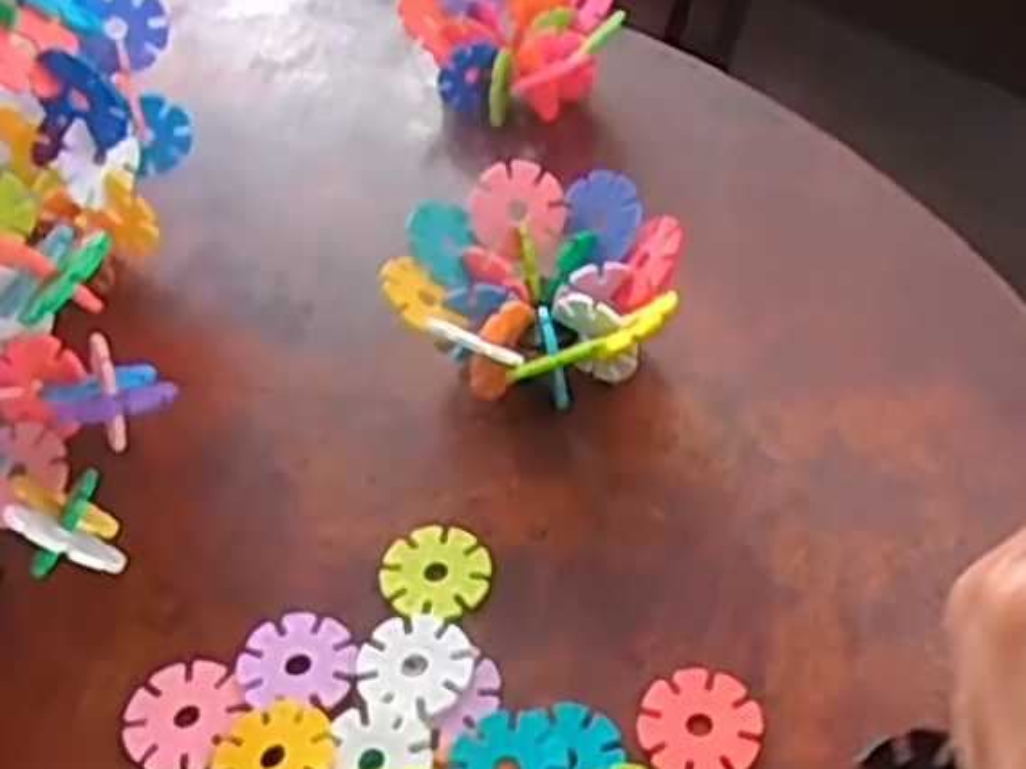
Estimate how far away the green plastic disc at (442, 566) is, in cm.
36.8
